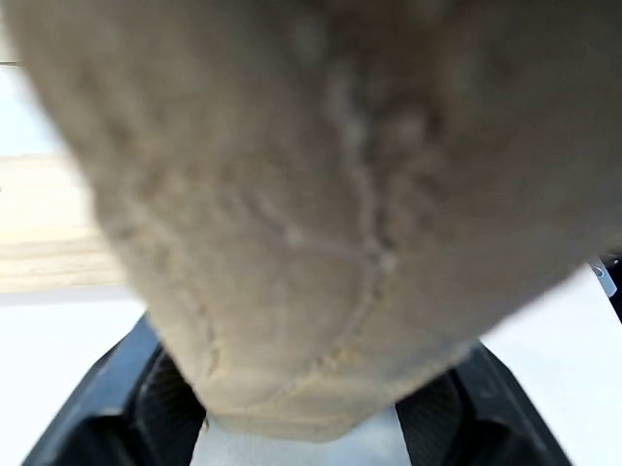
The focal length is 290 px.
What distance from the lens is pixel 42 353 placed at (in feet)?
0.29

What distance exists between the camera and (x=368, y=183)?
0.05m

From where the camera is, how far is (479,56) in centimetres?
4.6

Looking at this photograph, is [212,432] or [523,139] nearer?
[523,139]

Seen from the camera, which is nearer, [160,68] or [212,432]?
[160,68]

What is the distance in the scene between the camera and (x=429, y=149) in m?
0.05

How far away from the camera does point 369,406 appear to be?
0.216 feet

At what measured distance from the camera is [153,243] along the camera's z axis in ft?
0.16

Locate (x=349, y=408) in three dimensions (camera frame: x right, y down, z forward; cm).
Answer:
(0.9, 3.4, 6.5)

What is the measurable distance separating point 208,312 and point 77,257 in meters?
0.07

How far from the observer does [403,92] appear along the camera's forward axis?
51 millimetres

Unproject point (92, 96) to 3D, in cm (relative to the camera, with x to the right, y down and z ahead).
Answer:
(-3.9, -2.8, 5.2)

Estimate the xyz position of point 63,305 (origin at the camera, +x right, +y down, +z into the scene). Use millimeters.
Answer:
(-83, 17, 99)

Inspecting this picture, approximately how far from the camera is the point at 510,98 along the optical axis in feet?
0.15

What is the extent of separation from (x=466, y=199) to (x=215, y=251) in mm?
47

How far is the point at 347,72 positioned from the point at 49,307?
11.6 centimetres

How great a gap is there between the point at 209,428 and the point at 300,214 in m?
0.07

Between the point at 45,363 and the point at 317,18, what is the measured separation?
0.11 metres

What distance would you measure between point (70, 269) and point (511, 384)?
128mm

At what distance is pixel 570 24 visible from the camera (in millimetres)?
40

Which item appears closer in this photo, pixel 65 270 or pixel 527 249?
pixel 527 249
